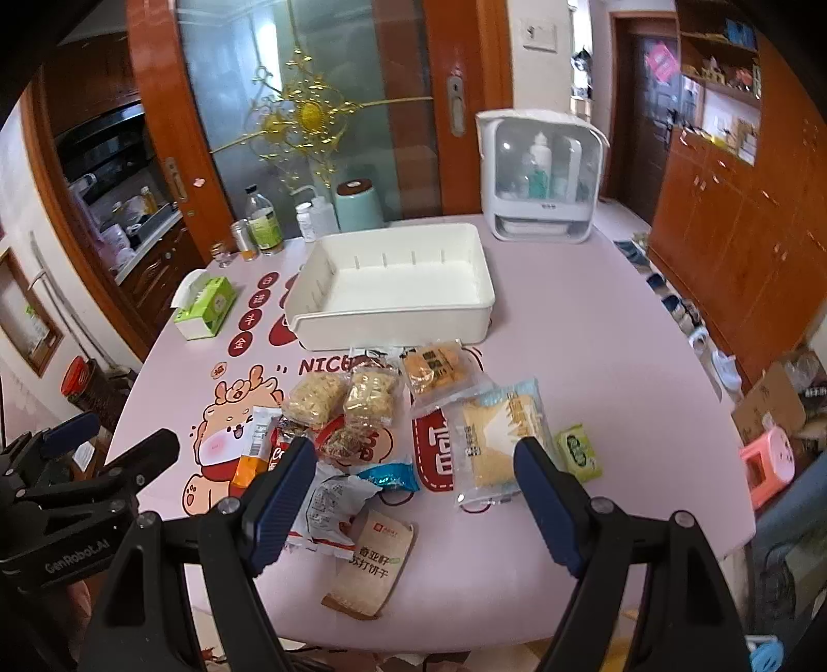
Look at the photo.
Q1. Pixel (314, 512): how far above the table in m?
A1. 0.06

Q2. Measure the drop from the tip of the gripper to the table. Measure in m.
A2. 0.24

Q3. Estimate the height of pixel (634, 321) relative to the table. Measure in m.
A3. 0.00

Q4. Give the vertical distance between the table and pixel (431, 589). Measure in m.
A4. 0.00

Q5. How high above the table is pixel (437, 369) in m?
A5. 0.05

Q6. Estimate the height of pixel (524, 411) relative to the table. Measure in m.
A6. 0.03

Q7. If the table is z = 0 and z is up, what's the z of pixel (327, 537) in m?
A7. 0.04

